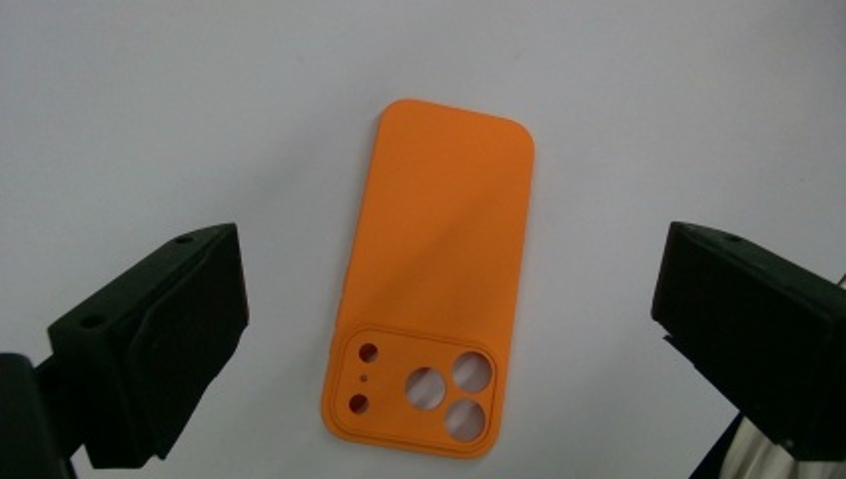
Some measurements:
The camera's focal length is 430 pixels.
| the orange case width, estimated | 7.3 centimetres |
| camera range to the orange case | 18.4 centimetres |
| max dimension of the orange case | 15.0 centimetres |
